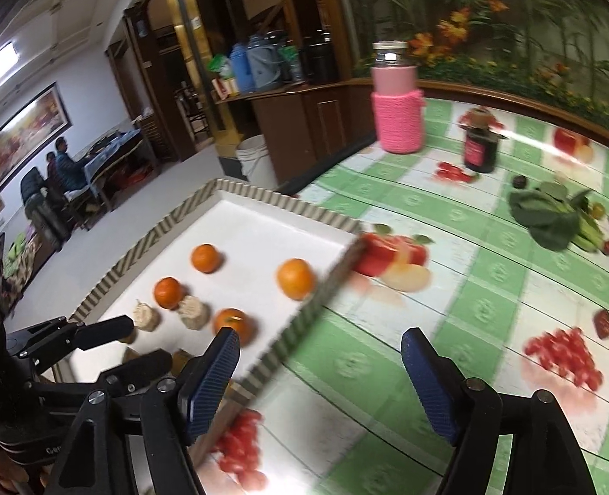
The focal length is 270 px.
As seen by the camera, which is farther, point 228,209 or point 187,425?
point 228,209

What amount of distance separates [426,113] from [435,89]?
67.4cm

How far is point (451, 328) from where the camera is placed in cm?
17.7

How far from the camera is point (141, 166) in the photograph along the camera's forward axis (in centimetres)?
339.8

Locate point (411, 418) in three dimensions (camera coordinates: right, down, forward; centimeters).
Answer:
(6.9, 11.2, 13.8)

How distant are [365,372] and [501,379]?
0.342 feet

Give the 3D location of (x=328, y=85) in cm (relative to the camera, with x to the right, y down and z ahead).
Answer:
(11.0, -83.1, 118.0)

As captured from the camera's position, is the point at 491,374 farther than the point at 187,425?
Yes

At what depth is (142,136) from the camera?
291.1cm

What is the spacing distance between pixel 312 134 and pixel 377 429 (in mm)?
1448

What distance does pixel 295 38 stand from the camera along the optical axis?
1.14 meters

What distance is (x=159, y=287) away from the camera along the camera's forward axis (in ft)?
0.77

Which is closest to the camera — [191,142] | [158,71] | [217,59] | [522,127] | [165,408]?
[165,408]

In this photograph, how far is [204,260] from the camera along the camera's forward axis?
258 mm

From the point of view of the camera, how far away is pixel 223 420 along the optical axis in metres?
0.15

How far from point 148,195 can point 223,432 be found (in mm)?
3228

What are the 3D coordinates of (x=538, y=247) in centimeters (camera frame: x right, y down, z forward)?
(24.6, -0.4, 20.1)

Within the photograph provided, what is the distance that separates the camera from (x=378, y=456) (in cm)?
12.5

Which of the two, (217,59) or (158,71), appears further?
(158,71)

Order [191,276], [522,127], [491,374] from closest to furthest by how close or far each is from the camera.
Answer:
[491,374], [191,276], [522,127]

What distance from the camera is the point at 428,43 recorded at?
0.80 m

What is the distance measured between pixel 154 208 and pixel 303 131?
1.82 m

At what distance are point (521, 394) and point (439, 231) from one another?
18.2 centimetres
